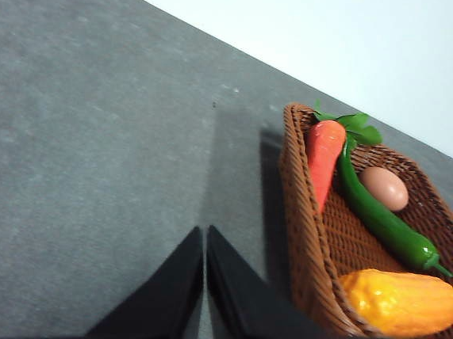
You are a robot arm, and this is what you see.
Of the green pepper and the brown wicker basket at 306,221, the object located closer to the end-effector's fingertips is the brown wicker basket.
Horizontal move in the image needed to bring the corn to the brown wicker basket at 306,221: left.
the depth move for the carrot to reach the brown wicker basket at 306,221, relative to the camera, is closer
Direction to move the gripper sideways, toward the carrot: right.
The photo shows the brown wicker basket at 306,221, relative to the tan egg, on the left.
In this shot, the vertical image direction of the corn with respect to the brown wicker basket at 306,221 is down.
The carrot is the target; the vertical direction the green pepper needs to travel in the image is up.
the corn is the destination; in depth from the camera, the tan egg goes closer
